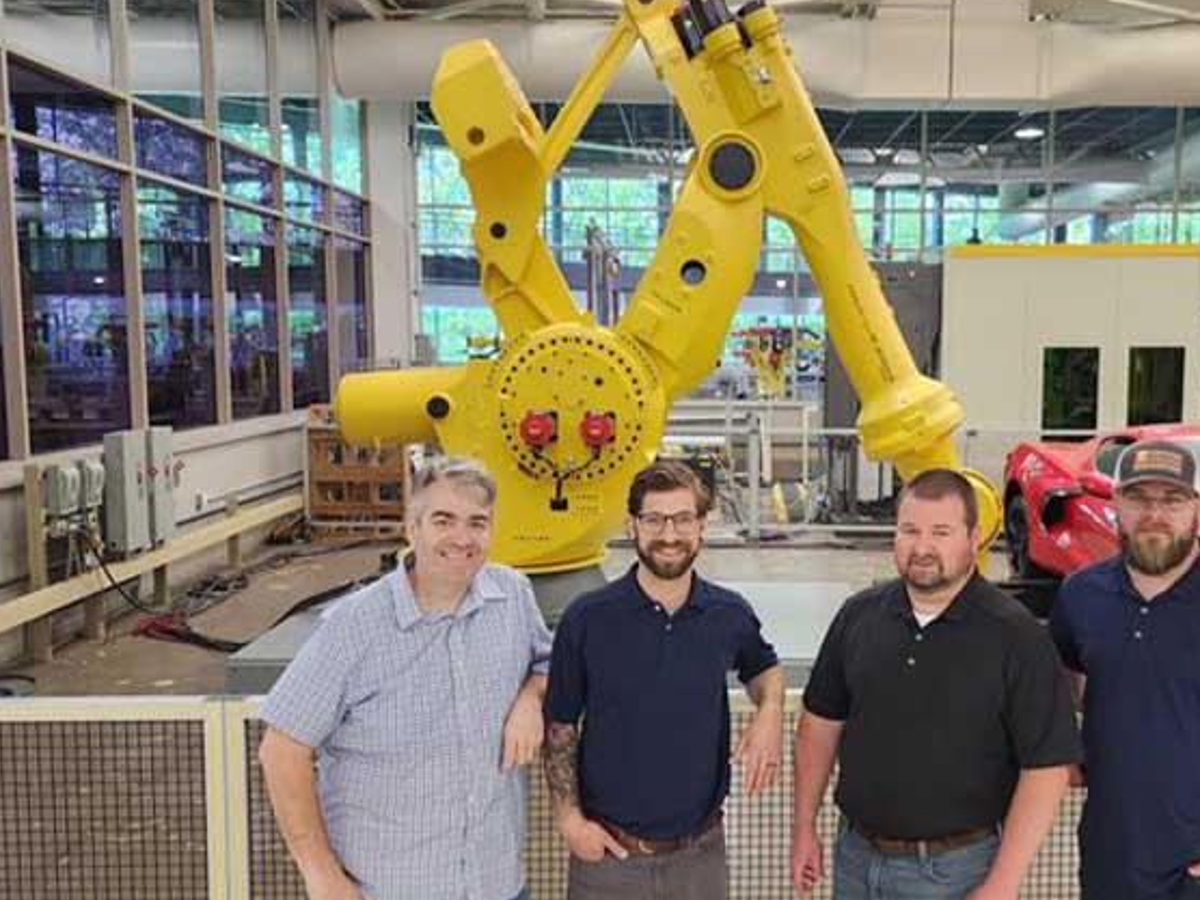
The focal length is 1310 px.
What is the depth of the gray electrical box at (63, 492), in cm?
863.3
